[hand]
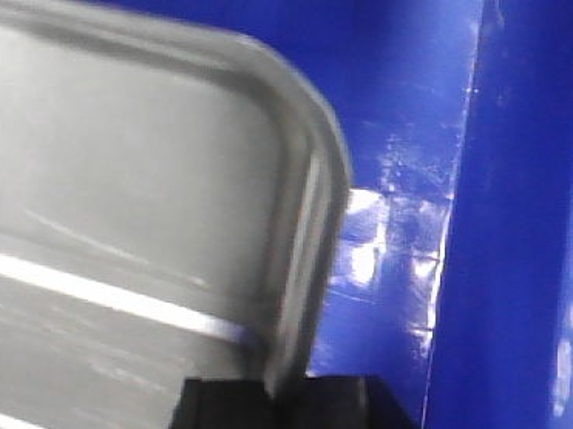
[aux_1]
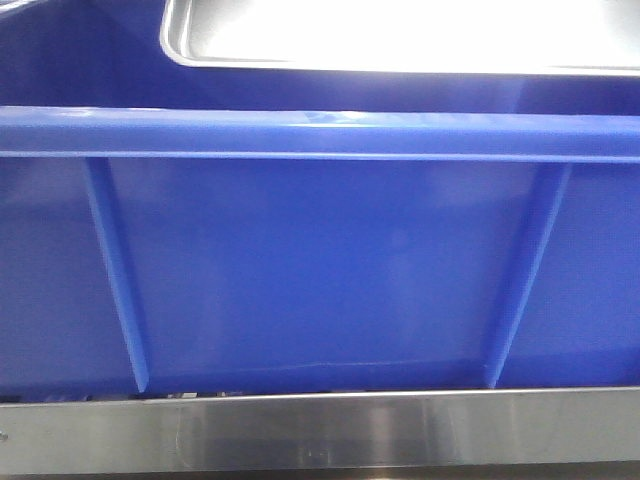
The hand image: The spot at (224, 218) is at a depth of 133mm.
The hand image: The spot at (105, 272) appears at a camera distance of 144mm.
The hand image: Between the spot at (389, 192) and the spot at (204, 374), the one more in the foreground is the spot at (204, 374).
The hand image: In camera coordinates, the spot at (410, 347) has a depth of 345mm.
